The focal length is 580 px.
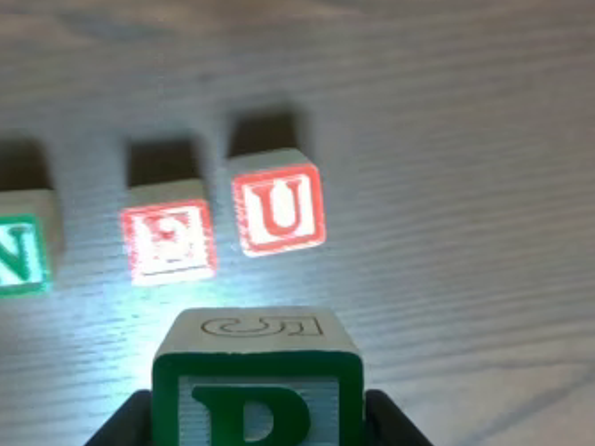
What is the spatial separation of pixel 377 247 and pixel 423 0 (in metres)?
0.10

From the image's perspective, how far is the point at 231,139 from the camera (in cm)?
22.4

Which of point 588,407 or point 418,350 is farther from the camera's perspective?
point 588,407

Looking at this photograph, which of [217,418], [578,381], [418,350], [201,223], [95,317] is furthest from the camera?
[578,381]

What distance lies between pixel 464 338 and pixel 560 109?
0.362ft

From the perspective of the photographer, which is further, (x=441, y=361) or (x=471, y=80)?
(x=441, y=361)

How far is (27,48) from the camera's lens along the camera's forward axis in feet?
0.65

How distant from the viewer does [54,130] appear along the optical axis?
0.682 feet

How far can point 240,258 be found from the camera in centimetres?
24.1

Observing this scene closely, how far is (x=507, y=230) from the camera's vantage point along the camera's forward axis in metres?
0.27

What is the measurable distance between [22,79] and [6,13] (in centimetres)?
2.3

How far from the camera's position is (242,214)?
203mm

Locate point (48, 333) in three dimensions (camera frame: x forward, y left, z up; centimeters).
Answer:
(23.1, 10.3, -4.6)

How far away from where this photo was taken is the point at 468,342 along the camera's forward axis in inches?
10.99

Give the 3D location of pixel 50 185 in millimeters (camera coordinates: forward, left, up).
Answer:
(213, 94, 14)

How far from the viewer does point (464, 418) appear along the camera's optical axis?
293 mm

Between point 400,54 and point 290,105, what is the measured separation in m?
0.05

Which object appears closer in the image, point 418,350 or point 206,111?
point 206,111

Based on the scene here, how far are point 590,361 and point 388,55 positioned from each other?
0.19 meters

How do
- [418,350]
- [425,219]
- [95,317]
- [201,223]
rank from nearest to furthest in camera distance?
1. [201,223]
2. [95,317]
3. [425,219]
4. [418,350]

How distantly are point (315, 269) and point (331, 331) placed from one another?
16.2 centimetres

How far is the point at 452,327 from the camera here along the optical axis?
0.902ft

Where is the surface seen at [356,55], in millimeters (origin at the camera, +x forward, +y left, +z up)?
(225, -22, 64)
